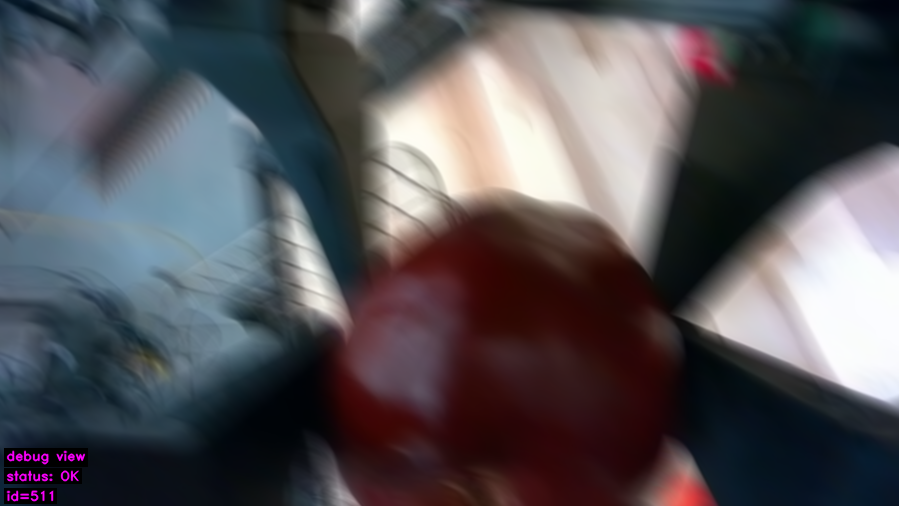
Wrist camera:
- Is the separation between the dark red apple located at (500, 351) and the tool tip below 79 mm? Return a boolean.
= true
